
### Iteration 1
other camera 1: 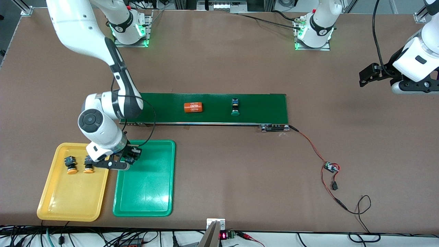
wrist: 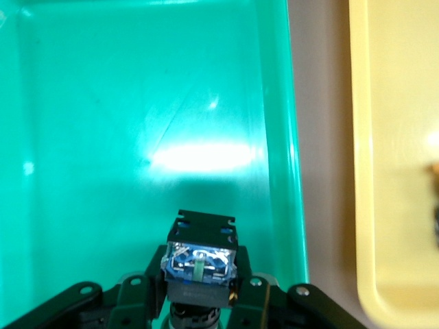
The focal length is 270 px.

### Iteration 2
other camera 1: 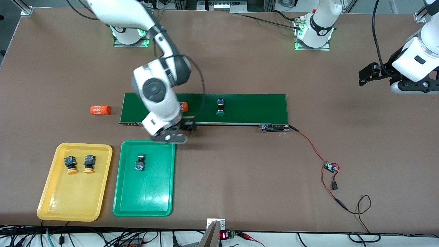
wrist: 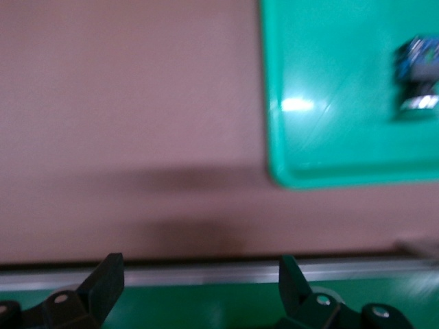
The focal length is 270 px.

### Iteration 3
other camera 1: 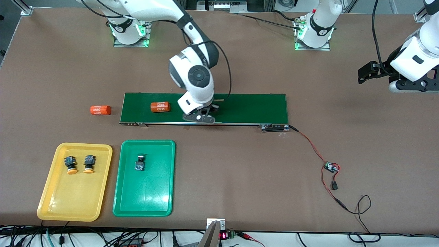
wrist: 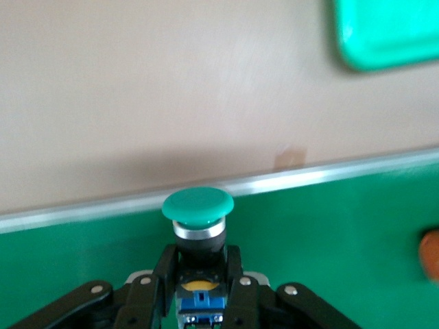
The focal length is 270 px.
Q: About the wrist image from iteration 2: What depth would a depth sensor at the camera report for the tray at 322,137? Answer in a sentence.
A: It's about 0.293 m away.
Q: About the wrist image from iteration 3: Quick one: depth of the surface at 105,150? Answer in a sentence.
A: The surface at 105,150 sits about 0.245 m away.
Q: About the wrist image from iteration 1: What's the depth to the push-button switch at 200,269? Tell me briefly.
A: About 0.124 m.
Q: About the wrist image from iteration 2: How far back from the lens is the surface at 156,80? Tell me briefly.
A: Somewhere near 0.291 m.
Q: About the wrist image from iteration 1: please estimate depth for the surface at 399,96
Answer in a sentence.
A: The camera is 0.237 m from the surface at 399,96.
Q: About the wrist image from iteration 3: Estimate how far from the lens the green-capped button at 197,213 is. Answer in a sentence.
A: I'd estimate 0.131 m.
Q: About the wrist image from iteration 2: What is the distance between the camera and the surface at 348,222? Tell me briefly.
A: Roughly 0.301 m from the viewpoint.
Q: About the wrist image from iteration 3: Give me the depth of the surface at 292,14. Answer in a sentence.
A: The surface at 292,14 sits about 0.229 m away.
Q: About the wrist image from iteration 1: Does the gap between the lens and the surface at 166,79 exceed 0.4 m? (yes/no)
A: No
